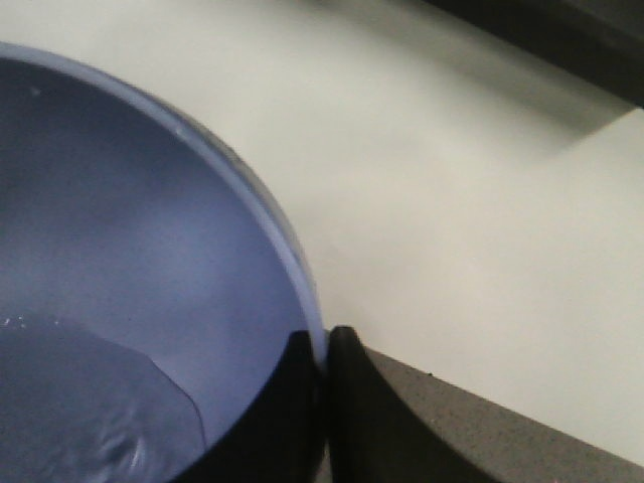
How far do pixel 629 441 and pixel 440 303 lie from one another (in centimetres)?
27.1

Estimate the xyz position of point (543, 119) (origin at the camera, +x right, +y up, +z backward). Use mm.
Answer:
(129, 66, -293)

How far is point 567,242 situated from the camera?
1.163ft

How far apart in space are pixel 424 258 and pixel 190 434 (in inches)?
10.03

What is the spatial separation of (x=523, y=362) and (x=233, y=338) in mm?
372

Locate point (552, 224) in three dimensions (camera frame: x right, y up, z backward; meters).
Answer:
(0.158, 0.004, -0.345)

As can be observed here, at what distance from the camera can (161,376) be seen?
178 millimetres

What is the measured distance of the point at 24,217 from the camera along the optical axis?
0.563 feet

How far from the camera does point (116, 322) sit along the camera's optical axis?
180mm

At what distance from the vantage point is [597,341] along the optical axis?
1.393 ft

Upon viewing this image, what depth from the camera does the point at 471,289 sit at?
404mm

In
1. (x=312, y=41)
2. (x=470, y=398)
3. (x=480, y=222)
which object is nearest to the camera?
(x=312, y=41)

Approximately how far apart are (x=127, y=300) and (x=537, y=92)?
0.242 m

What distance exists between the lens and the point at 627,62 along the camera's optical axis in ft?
0.592

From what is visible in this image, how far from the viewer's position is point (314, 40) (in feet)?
0.925

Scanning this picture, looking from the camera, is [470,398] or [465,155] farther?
[470,398]

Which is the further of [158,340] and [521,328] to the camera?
[521,328]

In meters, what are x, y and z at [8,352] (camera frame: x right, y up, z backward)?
(-0.113, -0.043, -0.177)

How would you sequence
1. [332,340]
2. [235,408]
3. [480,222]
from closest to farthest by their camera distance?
1. [332,340]
2. [235,408]
3. [480,222]

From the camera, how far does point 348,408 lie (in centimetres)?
8.1

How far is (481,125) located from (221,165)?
212 millimetres

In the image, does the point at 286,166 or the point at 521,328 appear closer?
the point at 286,166

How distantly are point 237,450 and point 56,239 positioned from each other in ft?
0.454
